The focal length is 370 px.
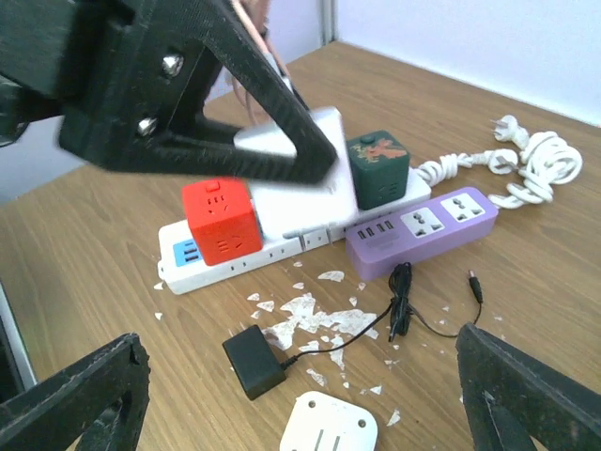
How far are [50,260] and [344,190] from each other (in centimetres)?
43.0

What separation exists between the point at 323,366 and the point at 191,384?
116mm

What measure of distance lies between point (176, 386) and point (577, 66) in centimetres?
63.6

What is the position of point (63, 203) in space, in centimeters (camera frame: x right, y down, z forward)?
(-32.8, -3.2, 50.0)

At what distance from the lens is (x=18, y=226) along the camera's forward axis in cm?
47.8

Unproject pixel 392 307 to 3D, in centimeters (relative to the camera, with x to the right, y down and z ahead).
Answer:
(8.2, 7.3, 33.2)

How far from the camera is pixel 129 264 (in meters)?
0.416

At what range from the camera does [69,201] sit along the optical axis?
50.2cm

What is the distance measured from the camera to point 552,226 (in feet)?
1.294

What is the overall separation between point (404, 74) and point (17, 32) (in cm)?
65.1

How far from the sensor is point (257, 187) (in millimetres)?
143

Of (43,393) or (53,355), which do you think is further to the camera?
(53,355)

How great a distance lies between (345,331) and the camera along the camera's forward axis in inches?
13.30

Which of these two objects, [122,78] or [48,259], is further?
[48,259]

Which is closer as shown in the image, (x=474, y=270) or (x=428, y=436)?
(x=428, y=436)

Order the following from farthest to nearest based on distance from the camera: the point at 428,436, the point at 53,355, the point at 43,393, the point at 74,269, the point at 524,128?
the point at 524,128 > the point at 74,269 > the point at 53,355 > the point at 428,436 > the point at 43,393

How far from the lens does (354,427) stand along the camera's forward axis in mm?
270

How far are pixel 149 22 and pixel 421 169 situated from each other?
385 mm

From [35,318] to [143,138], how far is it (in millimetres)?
369

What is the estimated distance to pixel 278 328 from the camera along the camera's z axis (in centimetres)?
34.6

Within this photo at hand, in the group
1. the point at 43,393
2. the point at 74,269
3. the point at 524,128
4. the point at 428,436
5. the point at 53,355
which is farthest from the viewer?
the point at 524,128

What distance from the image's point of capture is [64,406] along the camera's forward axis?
6.3 centimetres

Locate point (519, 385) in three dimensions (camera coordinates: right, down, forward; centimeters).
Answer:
(4.0, 2.9, 6.6)
